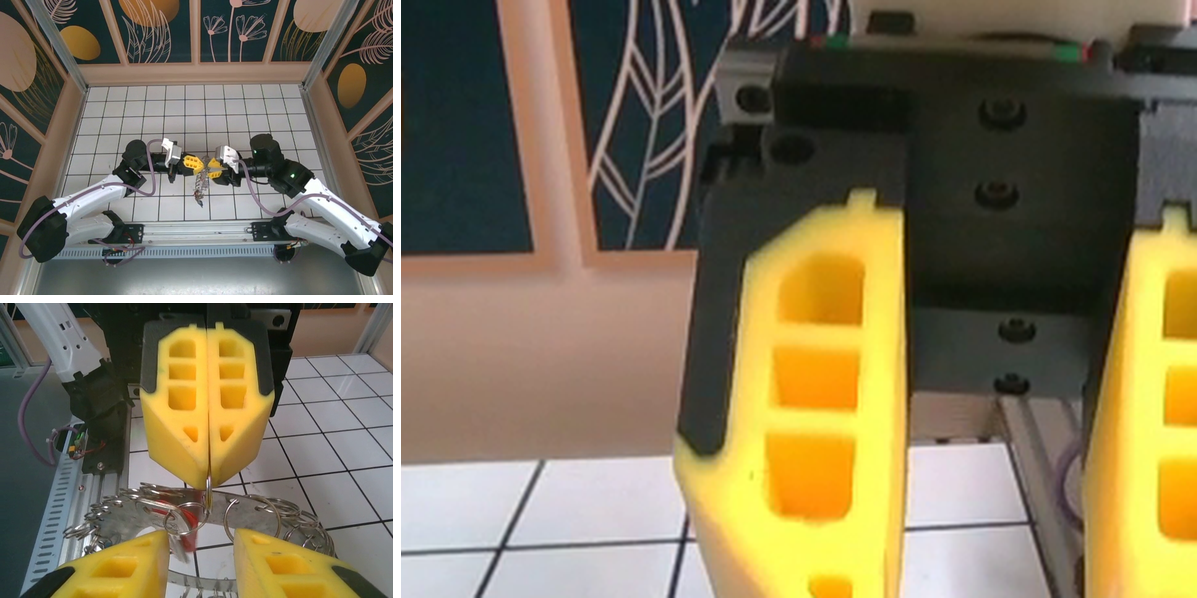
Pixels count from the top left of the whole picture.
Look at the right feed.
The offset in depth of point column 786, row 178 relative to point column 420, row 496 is -51 cm.
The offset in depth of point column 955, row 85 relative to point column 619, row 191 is -56 cm.
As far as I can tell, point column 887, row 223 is 13 cm from the camera.
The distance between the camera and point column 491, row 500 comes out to 65 cm.
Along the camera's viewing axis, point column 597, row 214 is 71 cm out.
